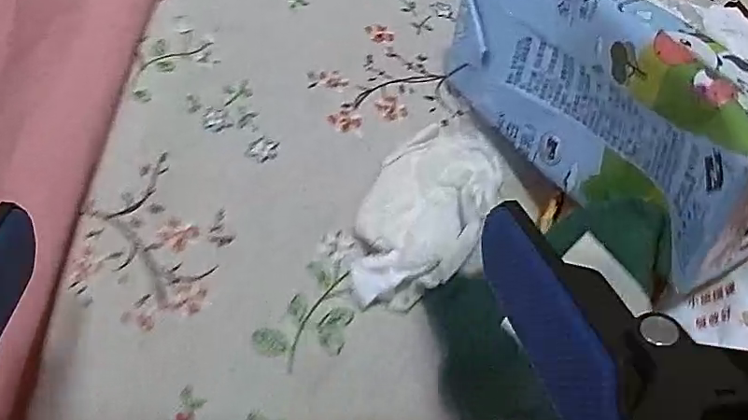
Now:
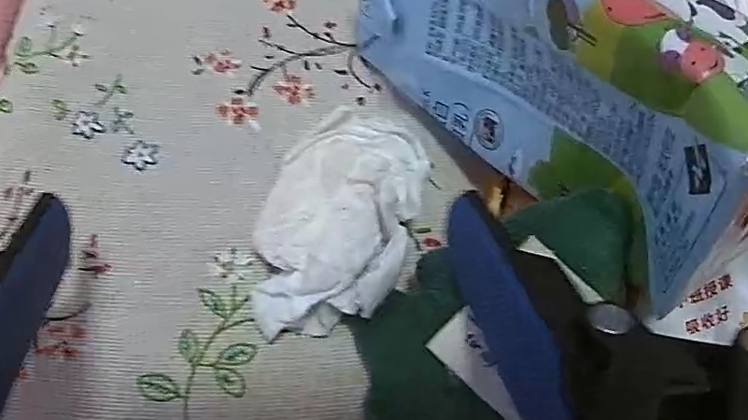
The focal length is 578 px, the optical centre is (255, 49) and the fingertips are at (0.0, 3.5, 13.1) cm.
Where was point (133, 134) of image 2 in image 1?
[256, 131]
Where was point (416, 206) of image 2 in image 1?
[488, 208]
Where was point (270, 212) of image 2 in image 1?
[372, 203]
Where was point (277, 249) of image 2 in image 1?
[378, 231]
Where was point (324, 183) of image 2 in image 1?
[418, 183]
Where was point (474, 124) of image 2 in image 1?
[539, 144]
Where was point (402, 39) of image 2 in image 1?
[488, 69]
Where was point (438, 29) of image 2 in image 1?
[519, 63]
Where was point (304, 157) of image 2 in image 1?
[401, 161]
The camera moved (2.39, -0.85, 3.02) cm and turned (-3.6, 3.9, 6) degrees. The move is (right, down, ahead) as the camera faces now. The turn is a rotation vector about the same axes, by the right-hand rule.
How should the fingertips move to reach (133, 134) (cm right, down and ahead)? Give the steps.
In image 1: (256, 131)
Lens distortion: small
With the camera's turn undone = (256, 131) rotated by (3.6, -3.9, -6) degrees = (223, 96)
Parallax in x = 223 - 133 = 90 px
Pixels from centre = 223 - 255 = -32 px
Depth = (focal length * move right - pixels from centre * move ahead) / parallax = (578 * 2.39 - (-32) * 3.02) / 90 = (1381.42 - (-96.64)) / 90 = 1478.06 / 90 = 16.4 cm
Right of the camera: about -3.6 cm
Down from the camera: about 2.5 cm
Offset = (right, down, depth) - fingertips = (-3.6, 2.5, 16.4) - (0.0, 3.5, 13.1) = (-3.6, -1.0, 3.3) cm
Would the fingertips close on that exact spot? no
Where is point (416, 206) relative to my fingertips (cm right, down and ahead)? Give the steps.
In image 1: (488, 208)
Lens distortion: too large to triangulate
Depth by eye: about 13.6 cm
Right of the camera: about 4.0 cm
Down from the camera: about 3.9 cm
Offset = (right, down, depth) - fingertips = (4.0, 3.9, 13.6) - (0.0, 3.5, 13.1) = (4.0, 0.4, 0.5) cm
Would the fingertips close on that exact spot? maybe
